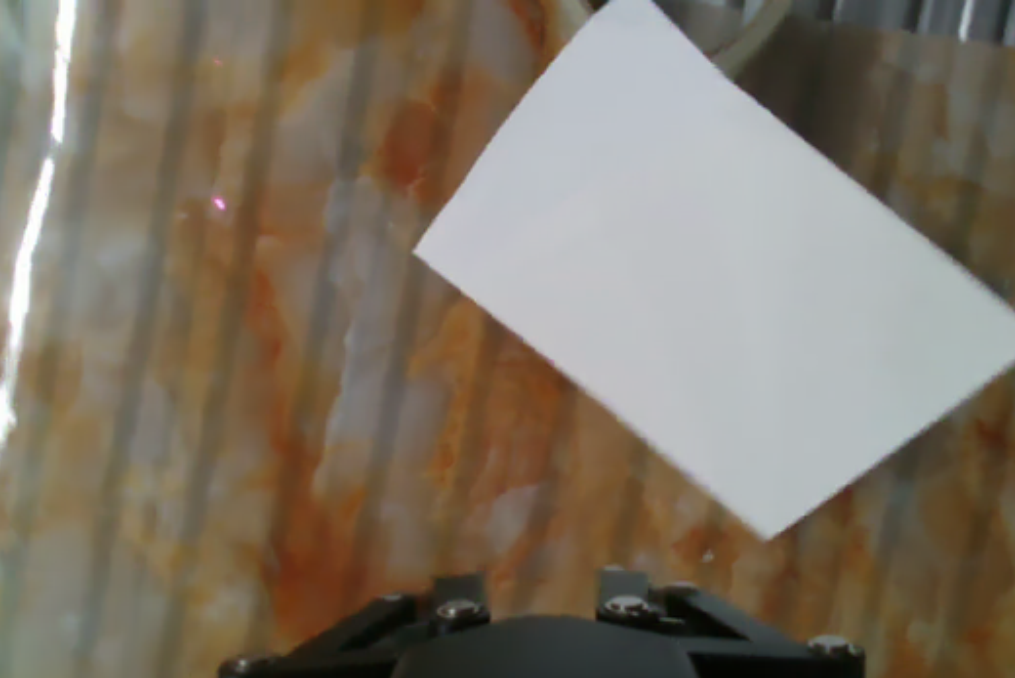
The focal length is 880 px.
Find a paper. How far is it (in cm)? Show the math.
Pixel: (656, 235)
Edge pixels: (514, 112), (904, 443)
Span in the image = √((904 - 514)² + (443 - 112)²) = 512 px
Real span ≈ 20.5 cm
Distance = focal length × real span / span in the image = 880 × 20.5 / 512 = 35.2 cm
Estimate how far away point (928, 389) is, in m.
0.343
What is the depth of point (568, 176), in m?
0.356
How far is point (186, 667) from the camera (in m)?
0.418
